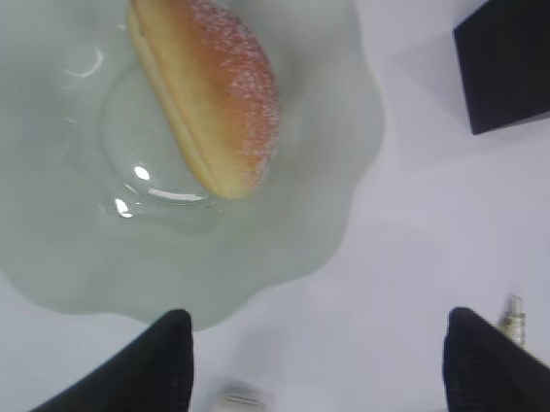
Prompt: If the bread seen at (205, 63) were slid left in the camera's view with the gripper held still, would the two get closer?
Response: no

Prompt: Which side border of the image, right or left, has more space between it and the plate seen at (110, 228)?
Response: right

